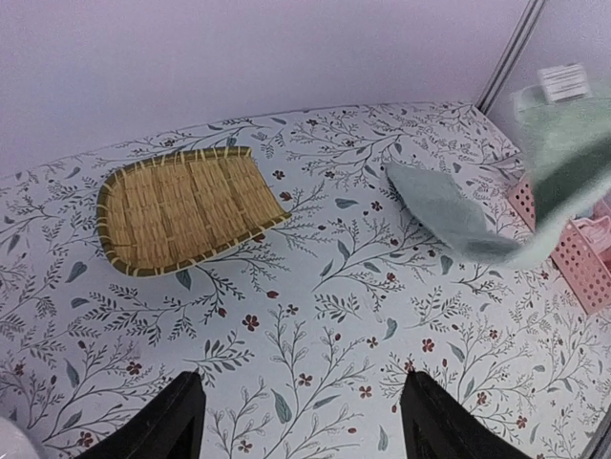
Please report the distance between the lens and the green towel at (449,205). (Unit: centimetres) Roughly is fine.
47 cm
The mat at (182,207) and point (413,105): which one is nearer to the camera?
the mat at (182,207)
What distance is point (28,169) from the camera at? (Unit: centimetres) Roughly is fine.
37 cm
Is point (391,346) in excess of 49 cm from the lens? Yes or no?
no
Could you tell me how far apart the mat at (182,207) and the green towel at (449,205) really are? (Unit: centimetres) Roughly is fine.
39 cm
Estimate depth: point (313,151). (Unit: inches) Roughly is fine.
19 in
